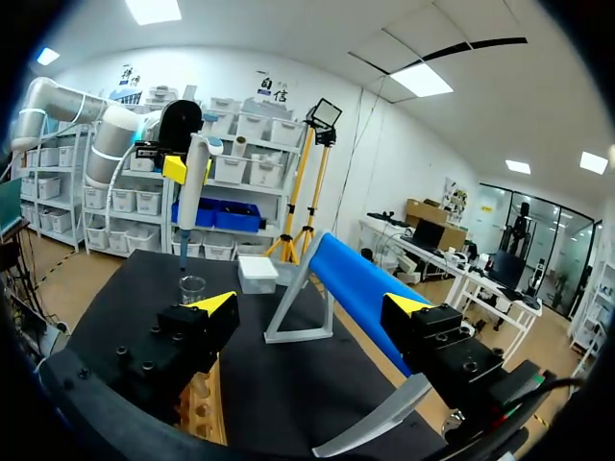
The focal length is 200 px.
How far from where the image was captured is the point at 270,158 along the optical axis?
1.62 m

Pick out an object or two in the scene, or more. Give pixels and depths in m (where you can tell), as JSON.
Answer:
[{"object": "white box", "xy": [257, 273], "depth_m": 0.561}, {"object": "glass beaker", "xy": [193, 287]}]

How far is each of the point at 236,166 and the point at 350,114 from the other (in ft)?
5.70

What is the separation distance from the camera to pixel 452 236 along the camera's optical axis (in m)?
2.66

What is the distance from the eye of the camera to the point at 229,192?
217.4 centimetres

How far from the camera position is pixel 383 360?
1.21 m

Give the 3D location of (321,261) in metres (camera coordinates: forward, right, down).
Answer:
(0.331, 0.016, 0.061)

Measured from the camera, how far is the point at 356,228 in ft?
9.61

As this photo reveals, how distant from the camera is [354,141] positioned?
253.5cm

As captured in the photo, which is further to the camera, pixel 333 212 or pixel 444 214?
pixel 444 214

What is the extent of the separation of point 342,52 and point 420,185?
258.5 cm

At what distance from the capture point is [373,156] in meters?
2.72

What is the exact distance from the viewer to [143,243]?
1.42m

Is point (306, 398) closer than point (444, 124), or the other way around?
point (306, 398)

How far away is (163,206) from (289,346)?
1763 millimetres

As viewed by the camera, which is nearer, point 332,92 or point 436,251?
point 436,251

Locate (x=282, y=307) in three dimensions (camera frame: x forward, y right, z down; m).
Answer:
(0.379, -0.060, 0.166)

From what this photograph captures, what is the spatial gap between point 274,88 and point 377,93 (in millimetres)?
1515
